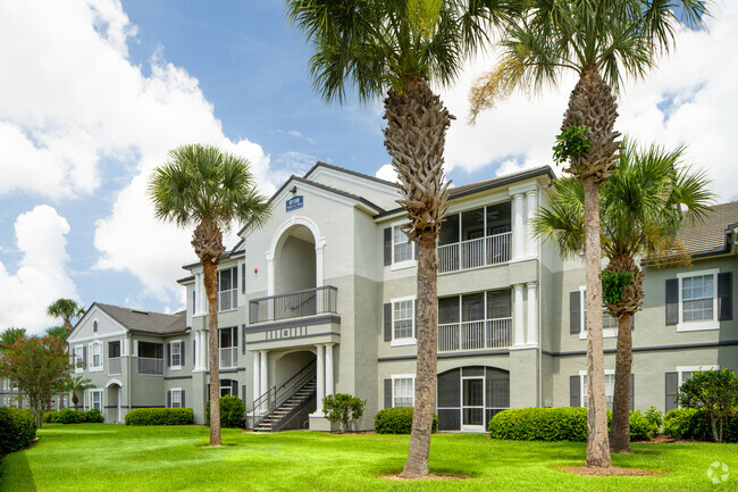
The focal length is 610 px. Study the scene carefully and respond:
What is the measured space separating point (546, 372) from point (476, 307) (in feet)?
11.8

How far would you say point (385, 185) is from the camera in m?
27.4

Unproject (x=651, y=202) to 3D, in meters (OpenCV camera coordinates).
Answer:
(6.63, -1.01, 14.44)

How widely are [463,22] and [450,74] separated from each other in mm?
1198

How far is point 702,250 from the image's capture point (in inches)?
788

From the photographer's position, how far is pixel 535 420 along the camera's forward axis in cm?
1927

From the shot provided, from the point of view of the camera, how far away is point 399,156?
39.8ft

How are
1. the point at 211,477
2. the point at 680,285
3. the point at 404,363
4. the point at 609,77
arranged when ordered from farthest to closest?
the point at 404,363 > the point at 680,285 > the point at 609,77 > the point at 211,477

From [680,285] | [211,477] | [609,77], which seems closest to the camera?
[211,477]

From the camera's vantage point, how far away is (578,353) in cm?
2194

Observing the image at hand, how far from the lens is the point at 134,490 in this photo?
1077cm

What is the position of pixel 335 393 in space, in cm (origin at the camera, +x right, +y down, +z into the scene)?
(-136, 600, 2498)

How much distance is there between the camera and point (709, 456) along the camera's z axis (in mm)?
13742

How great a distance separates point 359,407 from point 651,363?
1065cm

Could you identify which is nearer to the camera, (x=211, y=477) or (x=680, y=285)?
(x=211, y=477)

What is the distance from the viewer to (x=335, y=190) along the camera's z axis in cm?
2617

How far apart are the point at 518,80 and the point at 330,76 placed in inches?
166

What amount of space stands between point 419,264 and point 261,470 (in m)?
5.32

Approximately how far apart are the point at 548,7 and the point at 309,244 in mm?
19178

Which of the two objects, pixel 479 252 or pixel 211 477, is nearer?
pixel 211 477

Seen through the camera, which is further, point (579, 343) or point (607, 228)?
point (579, 343)

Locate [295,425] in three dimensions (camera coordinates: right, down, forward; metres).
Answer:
(-3.13, 7.67, 26.30)

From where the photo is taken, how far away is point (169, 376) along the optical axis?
39594mm
